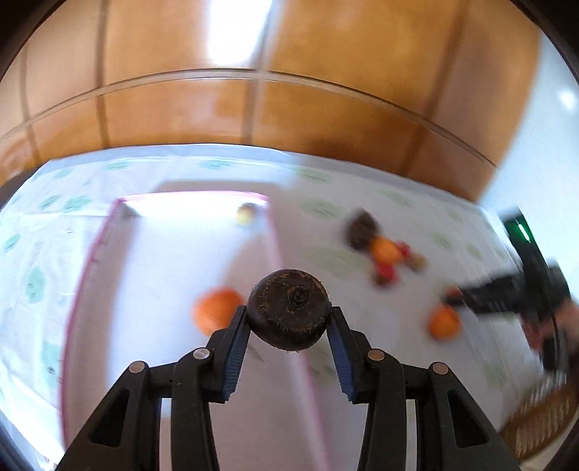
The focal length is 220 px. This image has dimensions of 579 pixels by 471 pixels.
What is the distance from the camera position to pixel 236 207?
256mm

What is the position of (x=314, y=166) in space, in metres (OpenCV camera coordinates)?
(0.051, -0.163, 0.400)

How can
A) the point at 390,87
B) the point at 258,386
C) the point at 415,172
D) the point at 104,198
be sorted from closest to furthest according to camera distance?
the point at 258,386 < the point at 104,198 < the point at 390,87 < the point at 415,172

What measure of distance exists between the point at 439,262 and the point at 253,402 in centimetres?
32.5

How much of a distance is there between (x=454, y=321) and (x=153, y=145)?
23.15 inches

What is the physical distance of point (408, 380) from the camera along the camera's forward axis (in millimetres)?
64

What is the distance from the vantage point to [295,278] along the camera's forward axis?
4.45 inches

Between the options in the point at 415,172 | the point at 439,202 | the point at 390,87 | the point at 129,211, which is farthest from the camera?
the point at 415,172

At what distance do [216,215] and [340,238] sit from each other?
0.518ft

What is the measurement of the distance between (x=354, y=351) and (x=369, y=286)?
6.76 inches

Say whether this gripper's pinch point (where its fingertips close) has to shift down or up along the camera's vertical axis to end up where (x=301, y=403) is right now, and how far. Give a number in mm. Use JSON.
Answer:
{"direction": "down", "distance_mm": 79}

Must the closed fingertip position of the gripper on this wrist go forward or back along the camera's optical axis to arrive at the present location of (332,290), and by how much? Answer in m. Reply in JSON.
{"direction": "forward", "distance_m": 0.094}

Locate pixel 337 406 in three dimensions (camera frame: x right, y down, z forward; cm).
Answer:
(3.9, 12.3, 14.4)

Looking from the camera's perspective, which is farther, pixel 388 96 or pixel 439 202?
pixel 439 202

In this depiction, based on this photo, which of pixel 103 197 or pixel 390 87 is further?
pixel 390 87

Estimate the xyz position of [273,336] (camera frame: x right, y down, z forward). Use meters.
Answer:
(-0.007, 0.040, 0.102)

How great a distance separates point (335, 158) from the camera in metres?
0.468

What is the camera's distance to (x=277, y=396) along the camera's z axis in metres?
0.141

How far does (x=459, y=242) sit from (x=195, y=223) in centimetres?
46.5

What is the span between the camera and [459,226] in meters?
0.399

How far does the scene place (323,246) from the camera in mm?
263

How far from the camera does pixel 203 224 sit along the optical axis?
9.56 inches

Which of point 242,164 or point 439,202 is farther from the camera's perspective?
point 439,202

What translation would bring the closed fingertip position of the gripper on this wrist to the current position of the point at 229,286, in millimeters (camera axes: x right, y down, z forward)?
(-54, -3, 67)

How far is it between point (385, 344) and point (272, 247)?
14.8 cm

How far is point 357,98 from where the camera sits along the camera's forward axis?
1.183ft

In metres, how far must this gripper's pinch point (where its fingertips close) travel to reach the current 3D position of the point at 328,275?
0.115
